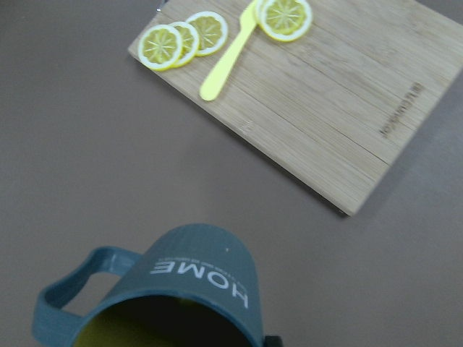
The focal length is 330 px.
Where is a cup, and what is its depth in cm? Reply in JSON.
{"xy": [195, 289], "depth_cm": 13.0}
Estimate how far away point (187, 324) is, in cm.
19.2
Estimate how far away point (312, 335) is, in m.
0.336
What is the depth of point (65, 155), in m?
0.418
